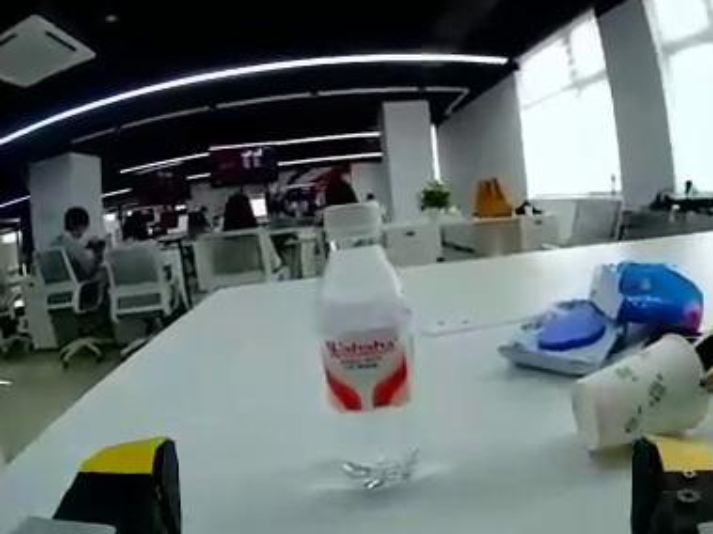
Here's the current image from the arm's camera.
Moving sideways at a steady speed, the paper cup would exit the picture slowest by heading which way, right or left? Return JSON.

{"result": "left"}

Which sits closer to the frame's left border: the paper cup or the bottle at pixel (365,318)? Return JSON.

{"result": "the bottle"}

